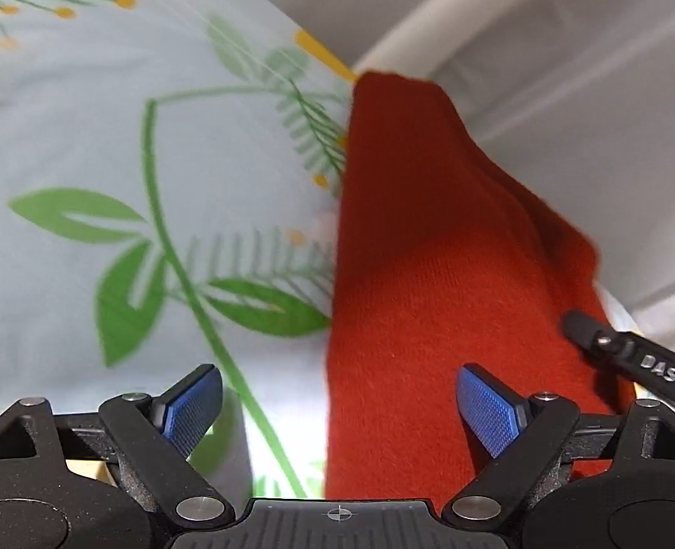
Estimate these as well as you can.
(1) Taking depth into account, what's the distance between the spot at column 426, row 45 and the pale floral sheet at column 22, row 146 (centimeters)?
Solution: Approx. 29.9 centimeters.
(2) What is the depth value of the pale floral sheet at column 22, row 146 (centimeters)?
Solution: Approx. 16.4 centimeters.
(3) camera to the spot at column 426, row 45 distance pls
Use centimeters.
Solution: Approx. 33.8 centimeters.
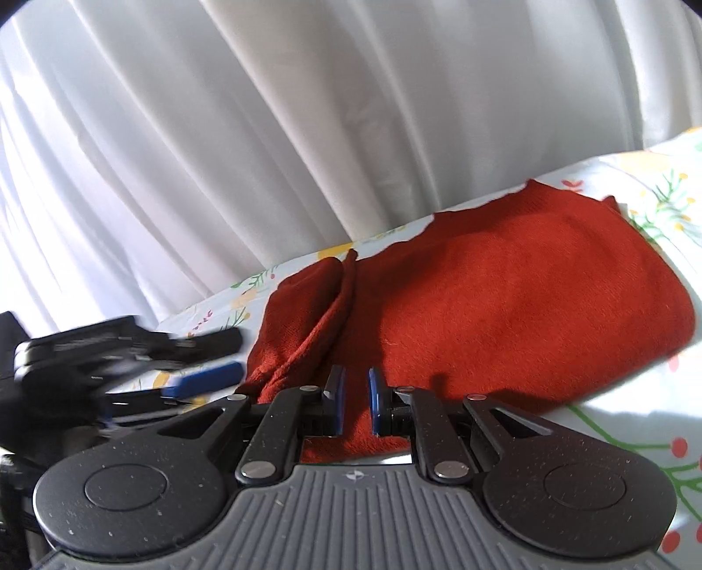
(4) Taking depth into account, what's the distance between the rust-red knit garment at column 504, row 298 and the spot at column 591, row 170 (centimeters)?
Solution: Approx. 22.7 centimeters.
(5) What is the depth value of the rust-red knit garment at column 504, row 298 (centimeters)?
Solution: Approx. 21.1 centimeters.
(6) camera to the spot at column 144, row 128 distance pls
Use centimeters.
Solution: Approx. 40.0 centimeters.
